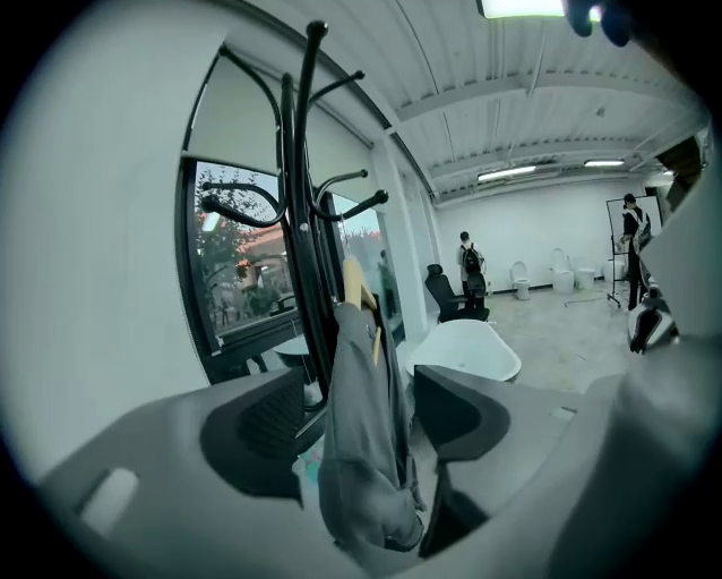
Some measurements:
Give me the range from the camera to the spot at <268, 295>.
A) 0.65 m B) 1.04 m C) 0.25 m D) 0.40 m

A

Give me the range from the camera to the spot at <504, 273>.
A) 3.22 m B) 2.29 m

A

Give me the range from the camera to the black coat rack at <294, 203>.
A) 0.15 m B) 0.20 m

B

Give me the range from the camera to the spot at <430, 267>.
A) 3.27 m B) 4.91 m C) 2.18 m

C

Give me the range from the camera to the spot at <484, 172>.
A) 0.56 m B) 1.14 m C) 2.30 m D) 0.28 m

C

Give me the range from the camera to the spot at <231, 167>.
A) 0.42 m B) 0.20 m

A

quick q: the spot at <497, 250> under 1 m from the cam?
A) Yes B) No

B

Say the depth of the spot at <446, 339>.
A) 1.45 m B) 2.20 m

A

